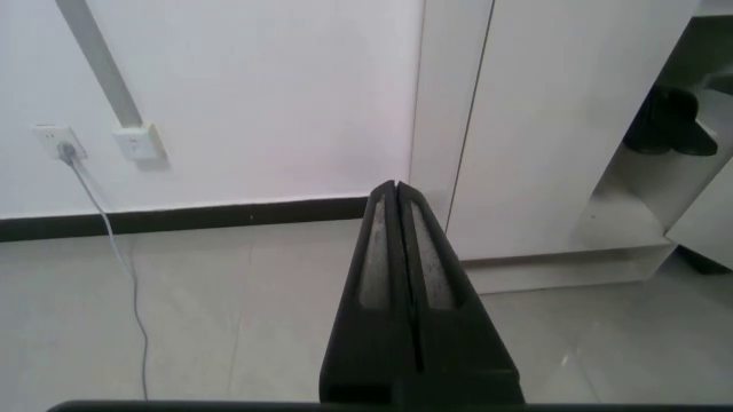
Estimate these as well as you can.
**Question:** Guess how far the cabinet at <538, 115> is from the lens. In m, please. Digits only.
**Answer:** 0.540

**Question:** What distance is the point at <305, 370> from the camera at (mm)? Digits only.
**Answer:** 756

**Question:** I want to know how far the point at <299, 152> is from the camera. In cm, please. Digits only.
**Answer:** 87.0

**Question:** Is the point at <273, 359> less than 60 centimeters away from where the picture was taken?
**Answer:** No.

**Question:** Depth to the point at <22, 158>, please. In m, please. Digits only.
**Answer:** 0.802

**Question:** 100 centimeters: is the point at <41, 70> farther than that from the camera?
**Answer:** No.

